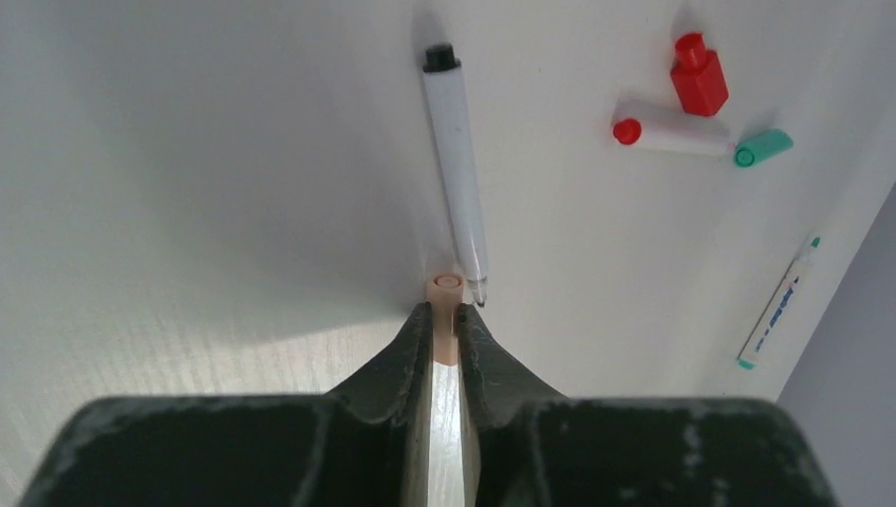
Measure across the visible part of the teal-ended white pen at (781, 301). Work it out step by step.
Real span ≈ 11.1 cm
Edges: (744, 368), (818, 237)
Span in the image = √((818 − 744)² + (368 − 237)²) = 150 px
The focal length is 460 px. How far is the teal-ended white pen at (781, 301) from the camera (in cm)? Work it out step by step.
Distance = focal length × real span / span in the image = 460 × 11.1 / 150 = 34.0 cm
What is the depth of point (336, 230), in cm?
11.9
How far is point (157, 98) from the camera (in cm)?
8.6
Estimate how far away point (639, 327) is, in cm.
24.2
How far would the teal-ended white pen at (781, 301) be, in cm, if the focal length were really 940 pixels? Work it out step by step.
Distance = focal length × real span / span in the image = 940 × 11.1 / 150 = 69.6 cm
